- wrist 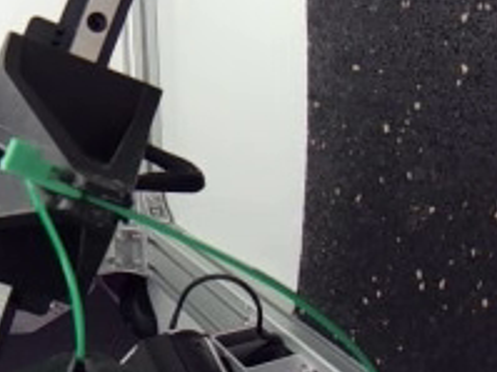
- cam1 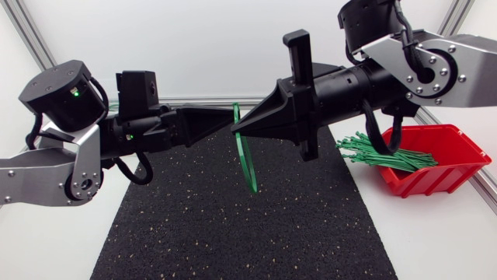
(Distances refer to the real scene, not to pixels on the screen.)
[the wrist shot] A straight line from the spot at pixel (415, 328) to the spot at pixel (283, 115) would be 0.240 meters long.
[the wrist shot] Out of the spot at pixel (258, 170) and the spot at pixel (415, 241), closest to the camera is the spot at pixel (415, 241).
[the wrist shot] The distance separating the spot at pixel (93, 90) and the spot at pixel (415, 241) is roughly 0.300 meters.
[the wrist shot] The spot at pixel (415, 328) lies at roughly 0.401 meters from the camera.
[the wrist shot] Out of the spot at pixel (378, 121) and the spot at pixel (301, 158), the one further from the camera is the spot at pixel (301, 158).
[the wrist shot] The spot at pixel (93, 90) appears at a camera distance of 0.156 meters.
